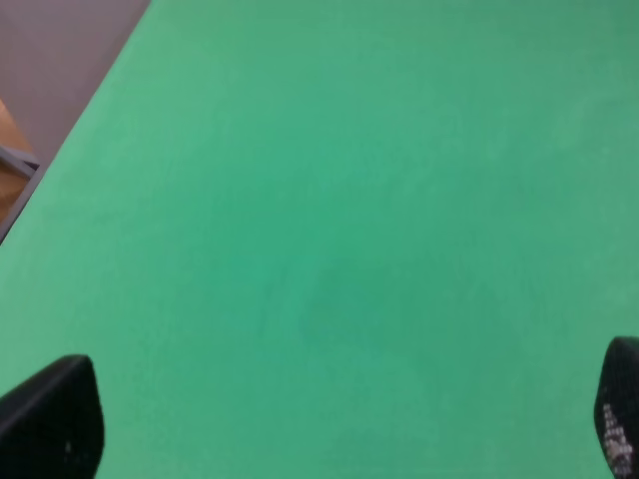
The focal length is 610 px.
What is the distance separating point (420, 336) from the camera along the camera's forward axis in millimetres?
290

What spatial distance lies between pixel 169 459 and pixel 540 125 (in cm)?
26.3

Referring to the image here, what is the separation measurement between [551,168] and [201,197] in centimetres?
19.3

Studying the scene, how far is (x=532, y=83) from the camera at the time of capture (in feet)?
1.194

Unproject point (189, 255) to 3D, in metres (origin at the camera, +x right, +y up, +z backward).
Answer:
(-0.067, -0.011, -0.318)

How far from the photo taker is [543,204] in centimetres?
32.4

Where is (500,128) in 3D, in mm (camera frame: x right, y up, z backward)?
(105, 61, -350)

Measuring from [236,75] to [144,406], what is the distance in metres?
0.205

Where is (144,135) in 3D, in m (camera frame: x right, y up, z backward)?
(-0.102, 0.059, -0.360)

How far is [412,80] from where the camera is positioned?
14.61 inches

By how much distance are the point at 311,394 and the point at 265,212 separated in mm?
102

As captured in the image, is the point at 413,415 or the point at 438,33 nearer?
the point at 413,415

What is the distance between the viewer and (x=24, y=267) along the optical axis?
1.057 ft

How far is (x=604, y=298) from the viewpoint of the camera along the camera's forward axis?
294 millimetres

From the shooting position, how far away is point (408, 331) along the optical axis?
0.956ft

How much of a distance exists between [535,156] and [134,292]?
0.748 feet

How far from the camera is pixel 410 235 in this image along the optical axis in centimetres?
31.8

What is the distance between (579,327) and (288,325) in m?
0.138

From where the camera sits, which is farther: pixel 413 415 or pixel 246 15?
pixel 246 15

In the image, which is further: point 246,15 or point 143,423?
point 246,15

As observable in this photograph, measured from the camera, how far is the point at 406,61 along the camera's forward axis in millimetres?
379
